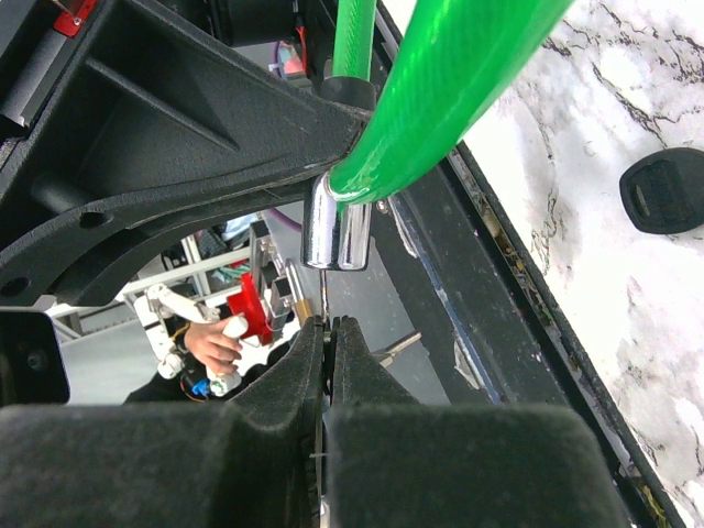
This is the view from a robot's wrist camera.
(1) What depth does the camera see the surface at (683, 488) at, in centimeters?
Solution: I'd say 17.2 cm.
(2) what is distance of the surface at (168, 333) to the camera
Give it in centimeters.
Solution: Roughly 101.9 cm from the viewpoint.
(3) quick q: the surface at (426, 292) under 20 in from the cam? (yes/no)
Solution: yes
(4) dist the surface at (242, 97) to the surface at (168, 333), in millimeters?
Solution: approx 1004 mm
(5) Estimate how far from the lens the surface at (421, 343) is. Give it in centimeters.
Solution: Around 34.5 cm.
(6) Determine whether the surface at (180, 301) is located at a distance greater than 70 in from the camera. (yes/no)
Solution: no
